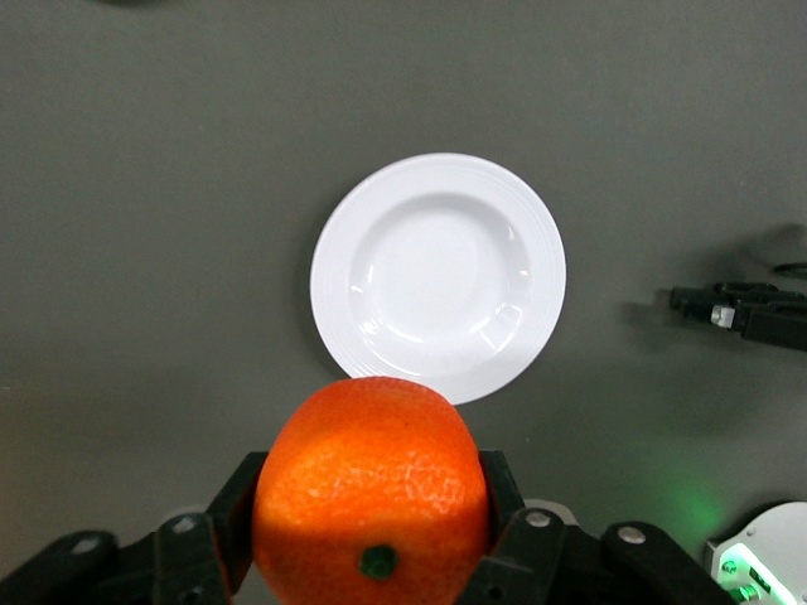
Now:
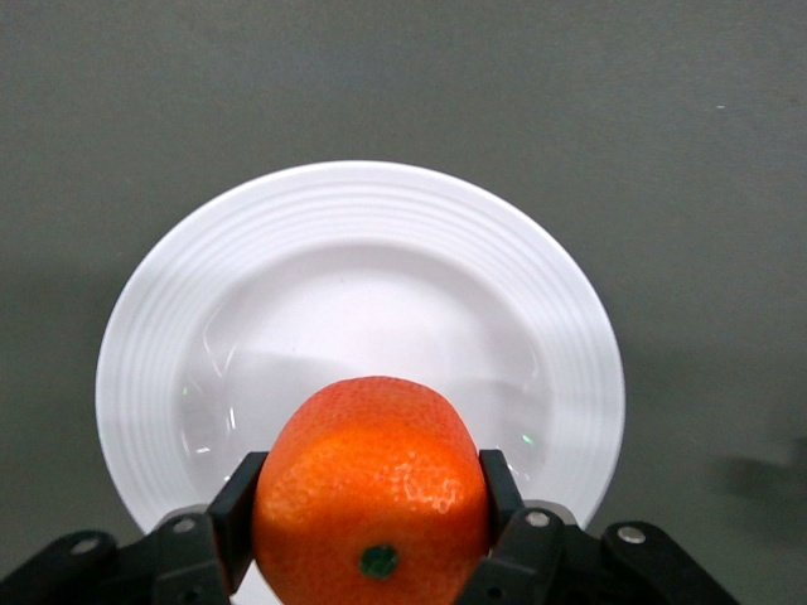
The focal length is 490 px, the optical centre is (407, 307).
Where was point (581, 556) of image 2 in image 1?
on the gripper
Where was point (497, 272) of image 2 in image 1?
[502, 205]
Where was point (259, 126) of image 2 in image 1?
[378, 140]
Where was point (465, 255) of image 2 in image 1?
[487, 197]
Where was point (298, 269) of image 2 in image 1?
[405, 210]
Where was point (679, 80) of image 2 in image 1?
[578, 109]
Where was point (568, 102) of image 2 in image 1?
[527, 122]
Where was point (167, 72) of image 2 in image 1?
[333, 115]
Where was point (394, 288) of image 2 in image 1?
[449, 218]
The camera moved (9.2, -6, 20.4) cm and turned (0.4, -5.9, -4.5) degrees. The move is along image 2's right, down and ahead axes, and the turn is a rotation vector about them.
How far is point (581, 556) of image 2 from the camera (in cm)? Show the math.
Match in image 1: it moves with the camera, so can't triangulate
Estimated depth ≈ 10.5 cm
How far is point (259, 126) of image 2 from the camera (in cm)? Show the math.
Match in image 1: (378, 140)
Lens distortion: small
Without the rotation = (378, 140) rotated by (-0.4, 5.9, 4.5) degrees = (442, 144)
Disparity in x = 442 - 259 = 183 px
Pixels from centre = 442 - 407 = 35 px
Depth = (focal length × move right - pixels from centre × move ahead) / disparity = (490 × 9.2 - 35 × 20.4) / 183 = (4508 - 714) / 183 = 3794 / 183 = 20.7 cm
